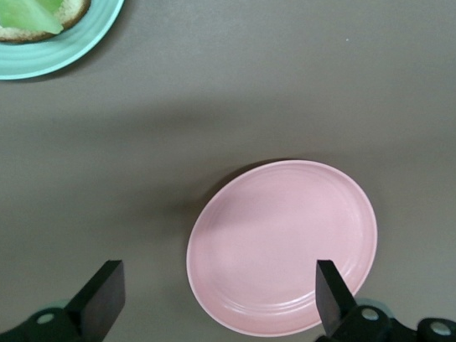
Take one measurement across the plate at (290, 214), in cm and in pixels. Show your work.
Actual size ≈ 19.5 cm
Opposite edges: (205, 310), (356, 184)
Size in the image = √((356 − 205)² + (310 − 184)²) = 197 px
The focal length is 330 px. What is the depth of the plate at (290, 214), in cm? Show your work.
Distance = focal length × actual size ÷ size in the image = 330 × 19.5 ÷ 197 = 32.7 cm
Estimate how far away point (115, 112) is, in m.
0.29
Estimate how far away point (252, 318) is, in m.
0.35
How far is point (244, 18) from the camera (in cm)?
28.7
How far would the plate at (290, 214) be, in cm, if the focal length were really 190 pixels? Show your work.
Distance = focal length × actual size ÷ size in the image = 190 × 19.5 ÷ 197 = 18.8 cm
